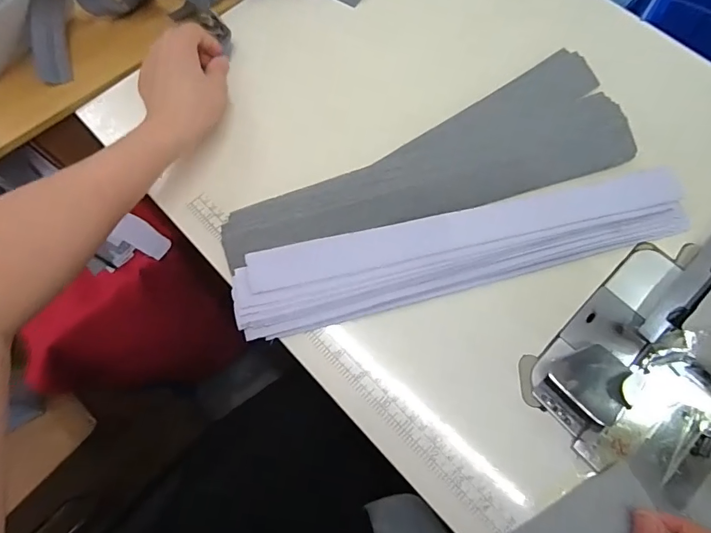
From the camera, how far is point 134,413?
0.688m

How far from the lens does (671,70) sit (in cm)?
40.9

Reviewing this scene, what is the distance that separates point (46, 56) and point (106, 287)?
26.1cm

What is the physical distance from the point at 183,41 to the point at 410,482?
0.420 metres

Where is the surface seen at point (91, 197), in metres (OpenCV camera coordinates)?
(-0.196, -0.051, 0.309)

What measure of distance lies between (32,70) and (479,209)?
485 millimetres

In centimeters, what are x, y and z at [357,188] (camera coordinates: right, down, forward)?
(0.1, -7.0, 37.4)

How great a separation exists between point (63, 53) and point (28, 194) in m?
0.254

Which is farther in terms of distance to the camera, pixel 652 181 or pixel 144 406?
pixel 144 406

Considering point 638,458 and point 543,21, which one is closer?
point 638,458

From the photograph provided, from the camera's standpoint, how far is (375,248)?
1.203 ft

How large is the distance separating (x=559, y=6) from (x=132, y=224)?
568mm

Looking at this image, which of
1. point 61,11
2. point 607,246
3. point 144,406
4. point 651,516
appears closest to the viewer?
point 651,516

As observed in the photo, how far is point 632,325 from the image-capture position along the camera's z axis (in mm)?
351

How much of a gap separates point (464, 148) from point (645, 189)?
0.563ft

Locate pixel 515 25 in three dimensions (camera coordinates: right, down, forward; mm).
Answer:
(177, -267, 459)

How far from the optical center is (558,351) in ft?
1.137

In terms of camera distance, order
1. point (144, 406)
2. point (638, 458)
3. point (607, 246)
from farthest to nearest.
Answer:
point (144, 406) → point (607, 246) → point (638, 458)

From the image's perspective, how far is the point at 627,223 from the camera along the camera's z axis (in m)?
0.373

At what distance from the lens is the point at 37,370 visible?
50.4 centimetres

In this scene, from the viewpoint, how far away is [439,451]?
326mm

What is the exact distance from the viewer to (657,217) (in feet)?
1.234
